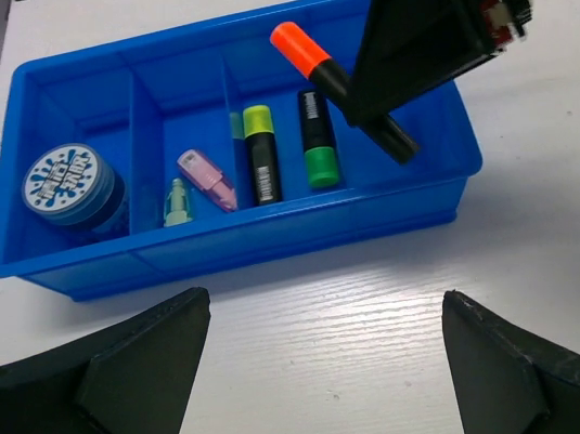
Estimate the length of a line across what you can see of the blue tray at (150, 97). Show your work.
Actual size ~ 20.6 cm
Edges: (198, 23), (250, 263)
Size in the image = sqrt((250 - 198)**2 + (263 - 23)**2) = 246 px
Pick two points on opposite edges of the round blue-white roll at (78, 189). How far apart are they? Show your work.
Actual size ~ 6.8 cm
Edges: (69, 231), (88, 147)
Size in the image = sqrt((88 - 69)**2 + (231 - 147)**2) = 86 px
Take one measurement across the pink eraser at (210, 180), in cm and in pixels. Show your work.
Actual size ~ 2.5 cm
Edges: (201, 190), (220, 170)
Size in the image = sqrt((220 - 201)**2 + (190 - 170)**2) = 28 px
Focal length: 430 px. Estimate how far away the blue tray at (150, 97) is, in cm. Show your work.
Depth = focal length * actual size / size in the image = 430 * 20.6 / 246 = 36.0 cm
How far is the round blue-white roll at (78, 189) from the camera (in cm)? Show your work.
Depth = focal length * actual size / size in the image = 430 * 6.8 / 86 = 34.0 cm
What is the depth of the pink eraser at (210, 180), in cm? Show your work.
Depth = focal length * actual size / size in the image = 430 * 2.5 / 28 = 38.4 cm
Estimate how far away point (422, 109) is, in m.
0.37
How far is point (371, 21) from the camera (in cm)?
20.7
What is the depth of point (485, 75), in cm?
41.1
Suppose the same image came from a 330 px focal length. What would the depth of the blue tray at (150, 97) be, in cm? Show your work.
Depth = focal length * actual size / size in the image = 330 * 20.6 / 246 = 27.6 cm
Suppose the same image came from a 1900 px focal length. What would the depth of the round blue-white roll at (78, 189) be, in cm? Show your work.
Depth = focal length * actual size / size in the image = 1900 * 6.8 / 86 = 150.2 cm
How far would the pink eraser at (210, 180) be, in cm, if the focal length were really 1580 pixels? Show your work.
Depth = focal length * actual size / size in the image = 1580 * 2.5 / 28 = 141.1 cm
